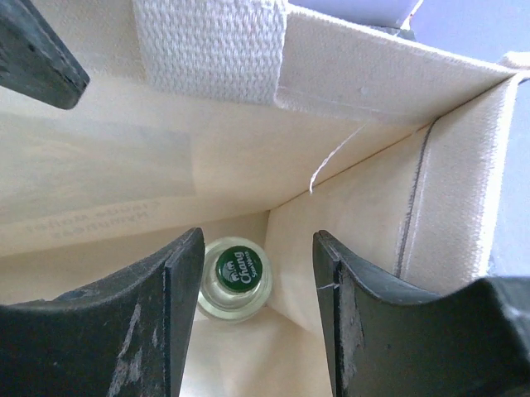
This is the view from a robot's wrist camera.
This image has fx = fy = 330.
Relative to my gripper, is the green cap at column 236, row 277 on the left or the right?
Left.
